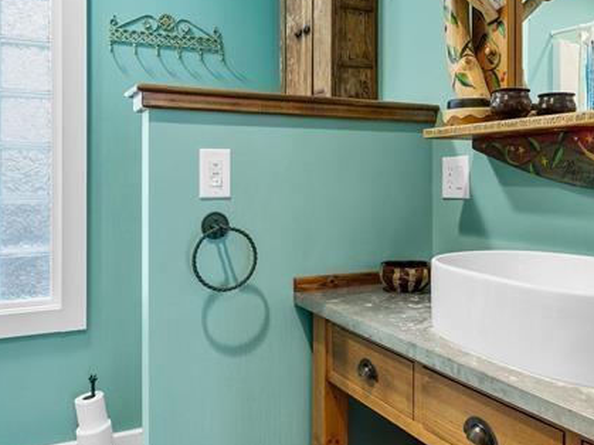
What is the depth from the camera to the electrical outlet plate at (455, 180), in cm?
160.7
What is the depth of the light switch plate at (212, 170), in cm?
138.9
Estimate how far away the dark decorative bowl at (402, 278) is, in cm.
147.3
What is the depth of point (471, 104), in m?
1.338
